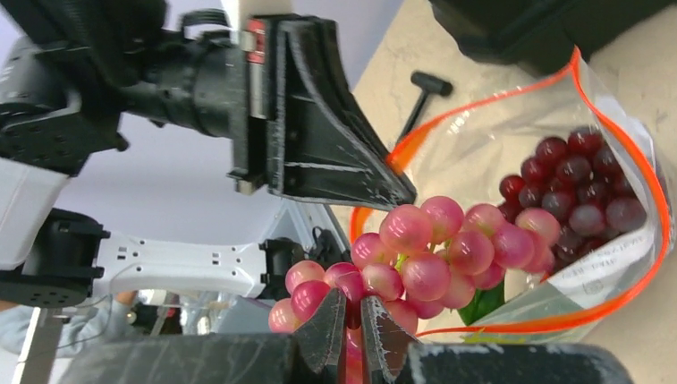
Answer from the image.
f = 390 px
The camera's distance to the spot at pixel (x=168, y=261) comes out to 486 millimetres.
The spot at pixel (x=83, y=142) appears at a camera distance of 257 millimetres.
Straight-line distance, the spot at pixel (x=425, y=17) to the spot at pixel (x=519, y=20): 327 millimetres.
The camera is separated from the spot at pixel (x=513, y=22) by 322 millimetres.
